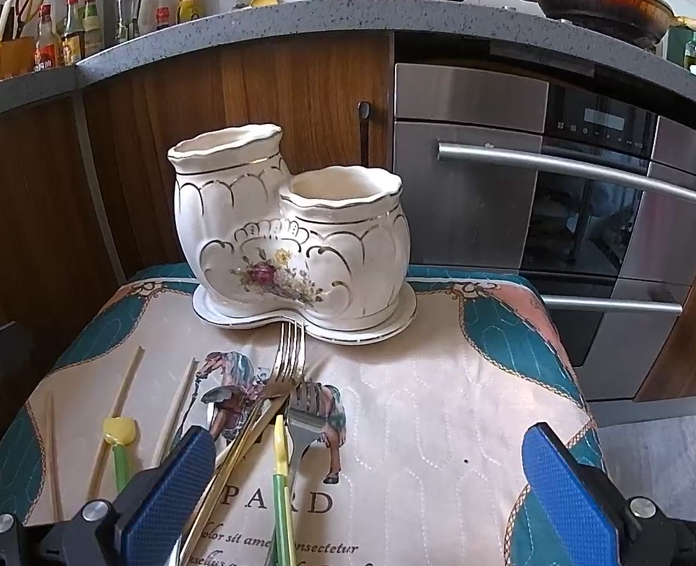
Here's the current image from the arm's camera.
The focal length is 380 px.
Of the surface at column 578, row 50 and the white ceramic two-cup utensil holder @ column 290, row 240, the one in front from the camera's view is the white ceramic two-cup utensil holder @ column 290, row 240.
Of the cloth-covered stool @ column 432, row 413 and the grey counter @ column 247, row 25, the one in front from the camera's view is the cloth-covered stool.
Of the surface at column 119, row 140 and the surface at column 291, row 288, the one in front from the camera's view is the surface at column 291, row 288.
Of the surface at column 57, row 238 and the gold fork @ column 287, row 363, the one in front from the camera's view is the gold fork @ column 287, row 363.
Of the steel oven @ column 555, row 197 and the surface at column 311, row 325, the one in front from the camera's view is the surface at column 311, row 325.
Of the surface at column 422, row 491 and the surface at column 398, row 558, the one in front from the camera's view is the surface at column 398, row 558.
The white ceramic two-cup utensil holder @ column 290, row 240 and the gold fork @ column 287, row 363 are 8.9 cm apart.
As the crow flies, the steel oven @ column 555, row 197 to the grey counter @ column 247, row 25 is 47.0 cm.
